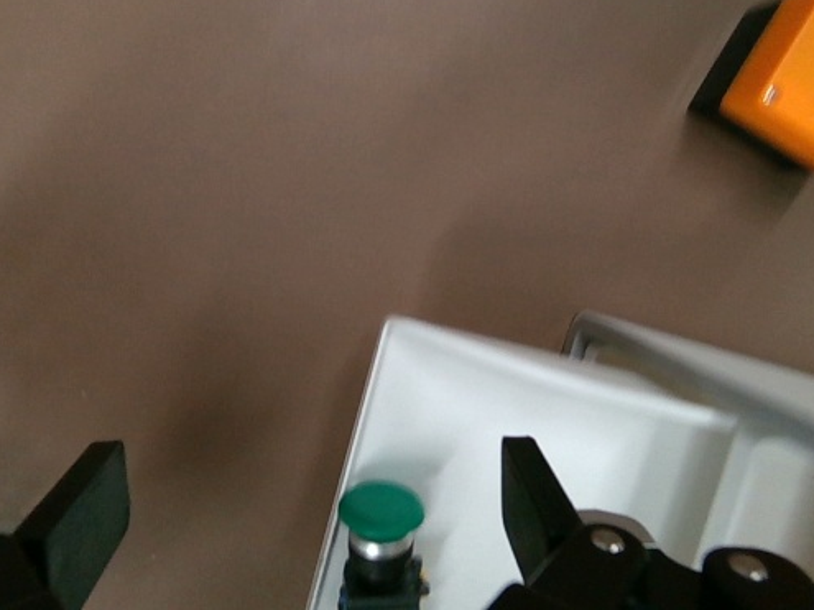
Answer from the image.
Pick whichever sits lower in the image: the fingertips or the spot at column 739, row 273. the fingertips
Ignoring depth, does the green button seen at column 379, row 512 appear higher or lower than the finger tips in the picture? lower
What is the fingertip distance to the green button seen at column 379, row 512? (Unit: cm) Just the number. 13.7
